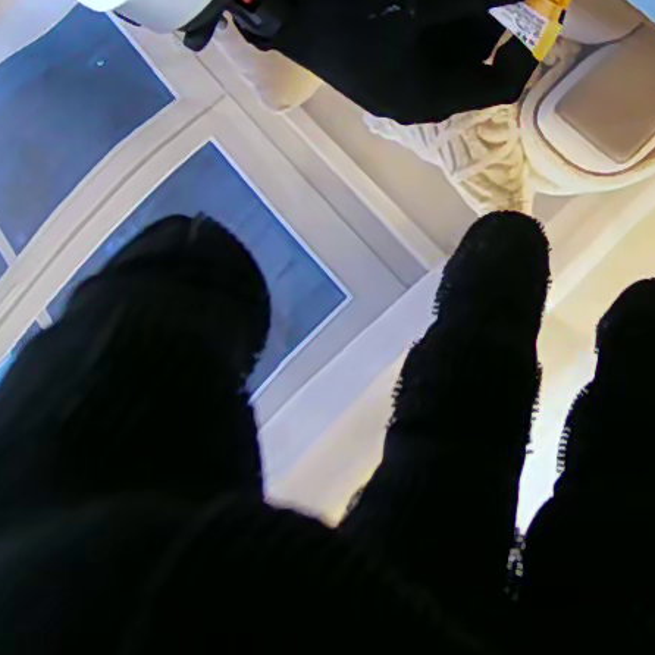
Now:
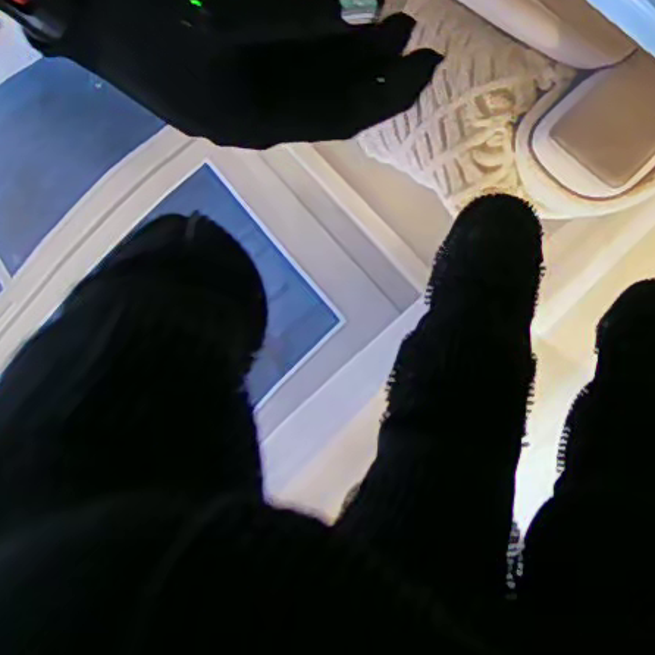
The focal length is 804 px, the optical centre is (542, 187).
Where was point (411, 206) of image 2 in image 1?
[416, 181]
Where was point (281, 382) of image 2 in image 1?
[287, 360]
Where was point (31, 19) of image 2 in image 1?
moved
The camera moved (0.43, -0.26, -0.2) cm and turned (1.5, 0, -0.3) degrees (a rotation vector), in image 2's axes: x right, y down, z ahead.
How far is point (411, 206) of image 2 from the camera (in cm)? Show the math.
Match in image 1: (416, 181)
Lens distortion: small
With the camera's turn undone = (416, 181) rotated by (-1.5, 0, 0.3) degrees = (416, 201)
Parallax in x = 416 − 411 = 5 px, too small to triangulate
Depth by eye ≈ 67.7 cm
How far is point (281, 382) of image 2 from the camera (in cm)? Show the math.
Match in image 1: (287, 360)
Lens distortion: small
With the camera's turn undone = (287, 360) rotated by (-1.5, 0, 0.3) degrees = (285, 381)
Parallax in x = 285 − 281 = 4 px, too small to triangulate
Depth by eye ≈ 64.7 cm
